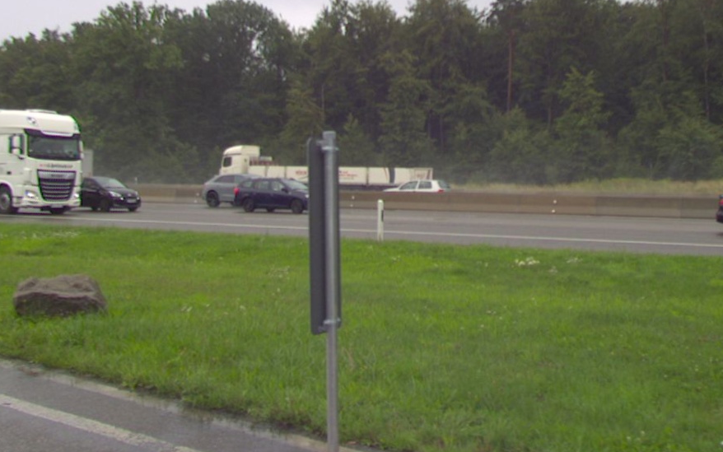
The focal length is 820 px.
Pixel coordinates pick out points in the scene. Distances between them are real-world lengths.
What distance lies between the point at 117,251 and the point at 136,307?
34.5 feet

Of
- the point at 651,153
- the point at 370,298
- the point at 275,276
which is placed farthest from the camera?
the point at 651,153

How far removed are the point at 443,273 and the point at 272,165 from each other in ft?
146

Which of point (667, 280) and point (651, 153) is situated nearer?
point (667, 280)

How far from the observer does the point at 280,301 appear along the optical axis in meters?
9.95

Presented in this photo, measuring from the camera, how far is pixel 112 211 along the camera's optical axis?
35.5m

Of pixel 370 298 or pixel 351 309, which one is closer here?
pixel 351 309

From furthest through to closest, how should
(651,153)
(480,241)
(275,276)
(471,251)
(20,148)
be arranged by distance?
(651,153), (20,148), (480,241), (471,251), (275,276)

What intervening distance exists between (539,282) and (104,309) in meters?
7.20

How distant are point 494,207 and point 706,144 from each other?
43.3 metres

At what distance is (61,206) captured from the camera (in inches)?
1313

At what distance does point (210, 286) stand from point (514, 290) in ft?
15.0

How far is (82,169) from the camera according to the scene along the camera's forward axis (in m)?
74.5

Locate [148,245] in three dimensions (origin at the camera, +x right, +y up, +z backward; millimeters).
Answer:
(-5046, -449, -19958)

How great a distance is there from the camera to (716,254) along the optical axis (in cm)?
1440

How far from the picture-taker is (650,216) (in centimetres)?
3342

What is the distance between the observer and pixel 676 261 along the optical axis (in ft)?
47.3

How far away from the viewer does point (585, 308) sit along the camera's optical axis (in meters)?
9.89

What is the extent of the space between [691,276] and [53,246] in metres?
15.3

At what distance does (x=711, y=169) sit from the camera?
72677 mm

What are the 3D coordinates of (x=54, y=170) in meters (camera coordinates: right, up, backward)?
(-11.99, 2.14, -32.83)

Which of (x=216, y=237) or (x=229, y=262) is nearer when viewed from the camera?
(x=229, y=262)

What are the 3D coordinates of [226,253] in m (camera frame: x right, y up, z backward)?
(-2.91, -0.56, -18.14)
